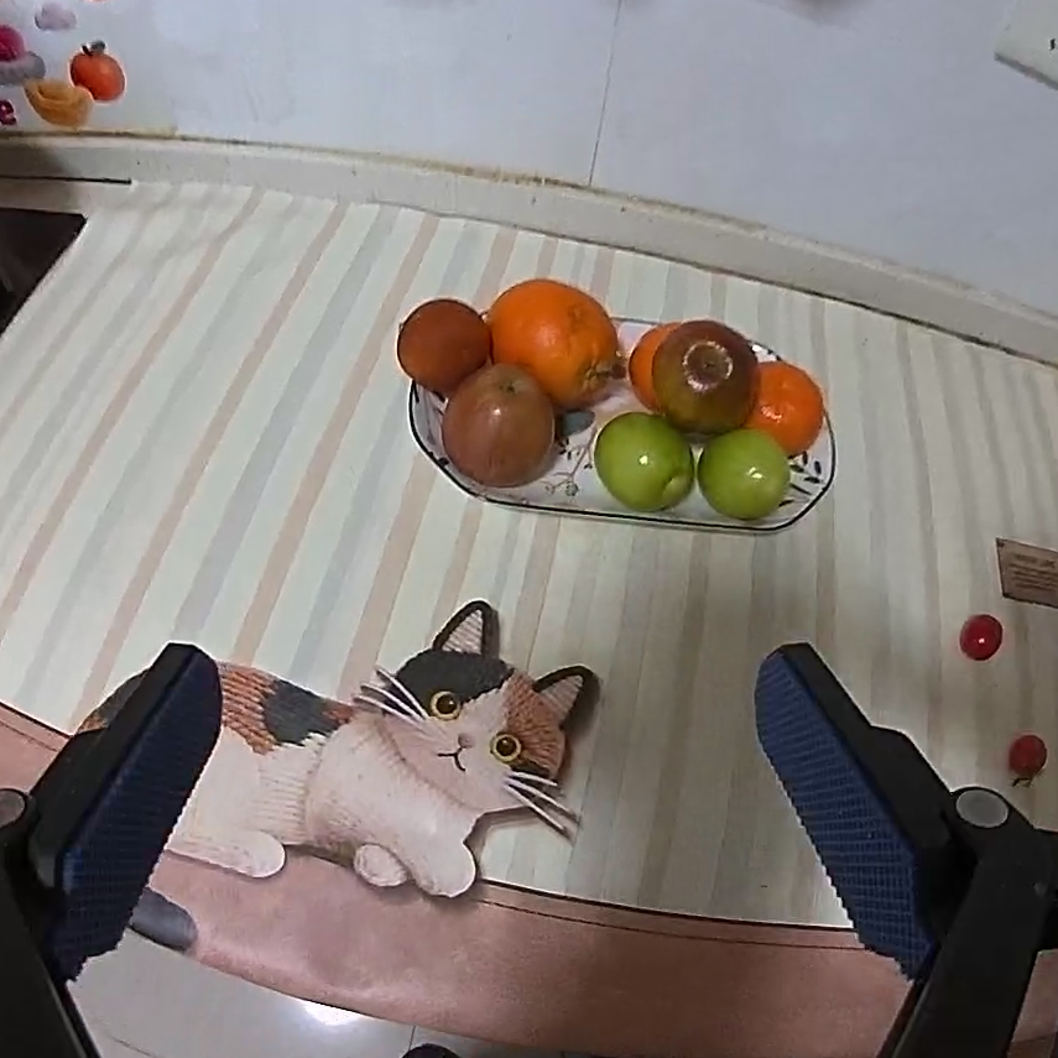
Q1. Do you think the green apple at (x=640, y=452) is narrow enough for the gripper fingers if they open to 0.025 m?
A1. no

Q2. How must the green apple at (x=640, y=452) translate in the camera frame (left/right, up/down, forward/back) to arrive where the plate at (x=572, y=485) is? Report lengths in m.
A2. 0.03 m to the left, then 0.02 m down, then 0.04 m forward

